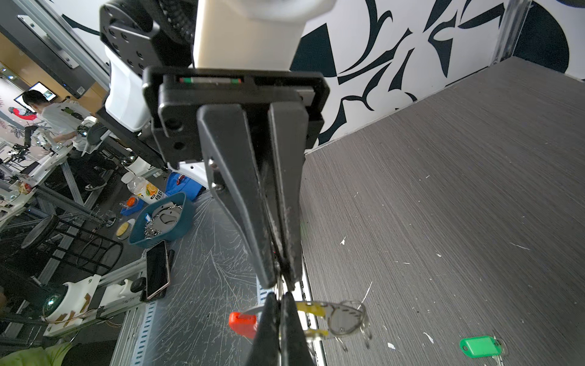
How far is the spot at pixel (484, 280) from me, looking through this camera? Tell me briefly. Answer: Maybe 13.5 in.
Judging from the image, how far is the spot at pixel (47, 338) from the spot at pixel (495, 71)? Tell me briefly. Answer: Best guess: 62.9 in.
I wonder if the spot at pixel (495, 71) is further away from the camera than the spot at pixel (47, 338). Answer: no
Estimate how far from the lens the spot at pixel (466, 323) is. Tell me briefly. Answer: About 12.8 in from the camera.
